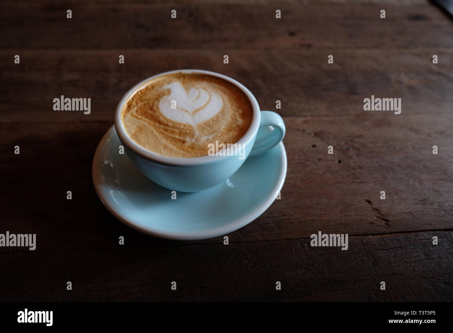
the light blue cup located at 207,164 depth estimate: 31 centimetres
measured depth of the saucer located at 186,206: 34 centimetres
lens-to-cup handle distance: 37 centimetres
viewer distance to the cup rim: 31 centimetres
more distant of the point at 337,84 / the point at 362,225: The point at 337,84
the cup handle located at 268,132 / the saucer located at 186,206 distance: 9 centimetres
